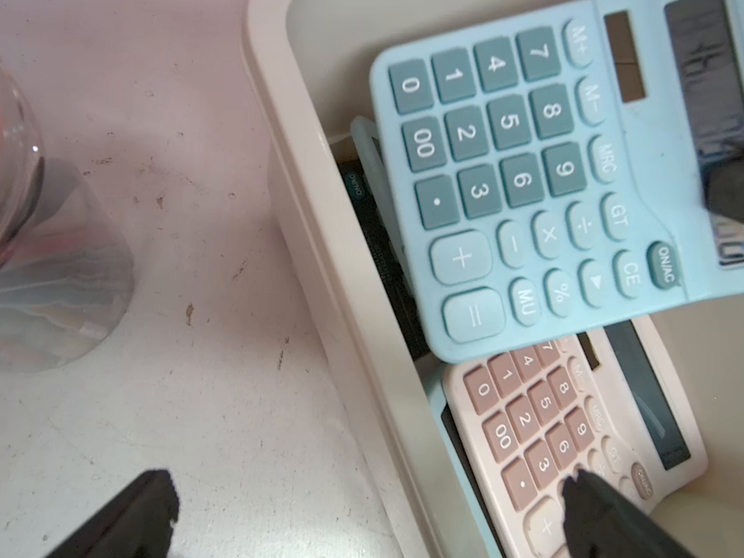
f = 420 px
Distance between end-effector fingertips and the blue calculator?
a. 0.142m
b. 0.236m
a
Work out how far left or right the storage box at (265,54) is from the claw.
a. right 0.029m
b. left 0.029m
b
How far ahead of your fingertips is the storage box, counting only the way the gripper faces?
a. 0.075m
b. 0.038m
a
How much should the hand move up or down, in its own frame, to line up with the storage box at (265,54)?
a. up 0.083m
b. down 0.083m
a
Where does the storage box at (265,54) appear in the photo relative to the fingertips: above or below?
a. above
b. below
a
